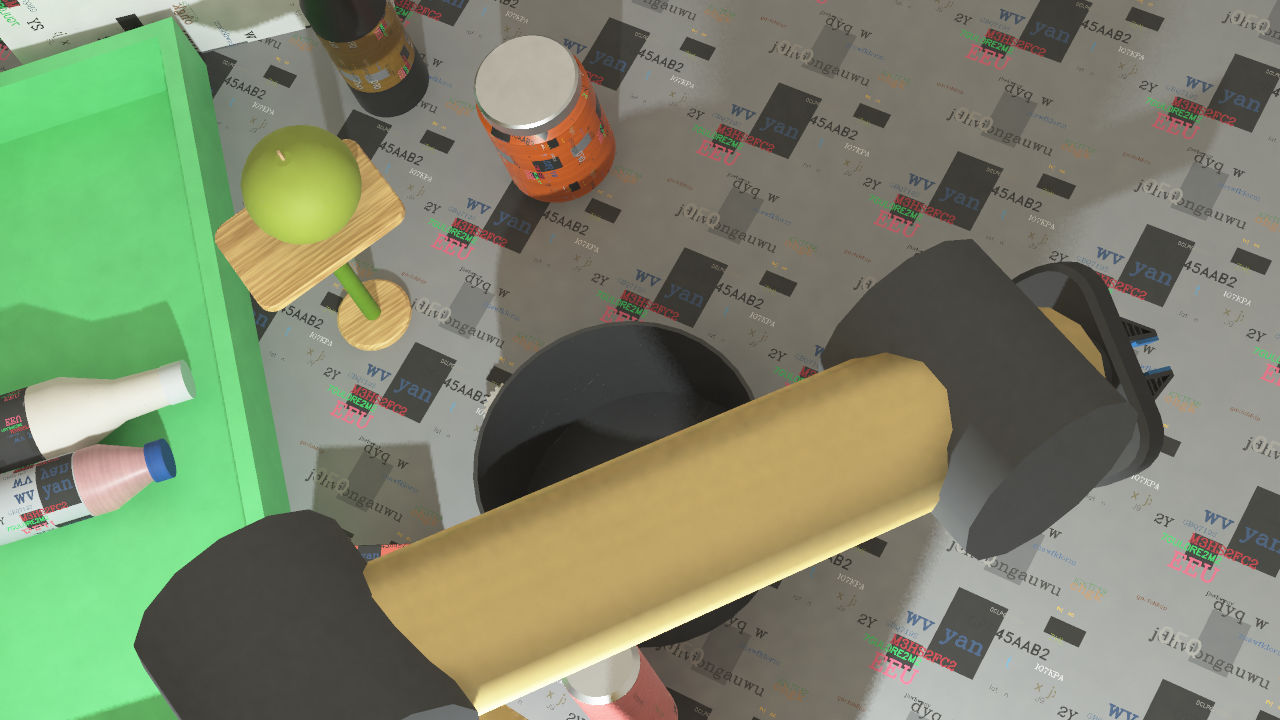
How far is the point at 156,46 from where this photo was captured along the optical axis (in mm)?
2036

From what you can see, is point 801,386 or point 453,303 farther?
point 453,303

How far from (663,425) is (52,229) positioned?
0.530m

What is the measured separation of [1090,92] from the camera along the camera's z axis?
1925mm

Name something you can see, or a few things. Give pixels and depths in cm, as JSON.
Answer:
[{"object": "can", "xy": [621, 689], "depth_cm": 167.5}]

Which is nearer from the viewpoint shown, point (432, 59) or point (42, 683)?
point (42, 683)

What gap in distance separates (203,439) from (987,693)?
2.012ft

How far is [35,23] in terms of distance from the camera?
2.031 metres

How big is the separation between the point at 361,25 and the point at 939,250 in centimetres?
78.1

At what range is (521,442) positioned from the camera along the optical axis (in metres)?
1.854

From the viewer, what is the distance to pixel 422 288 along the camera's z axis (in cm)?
197.5

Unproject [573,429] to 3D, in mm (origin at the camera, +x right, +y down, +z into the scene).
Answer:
(-48, 50, 1898)

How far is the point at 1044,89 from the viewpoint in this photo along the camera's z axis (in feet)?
6.345

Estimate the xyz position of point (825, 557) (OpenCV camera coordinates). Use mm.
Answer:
(86, 91, 1220)

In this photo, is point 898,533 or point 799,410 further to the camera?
point 898,533

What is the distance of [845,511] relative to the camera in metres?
1.196

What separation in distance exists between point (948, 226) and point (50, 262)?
0.697m

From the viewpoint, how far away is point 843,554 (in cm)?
182.2
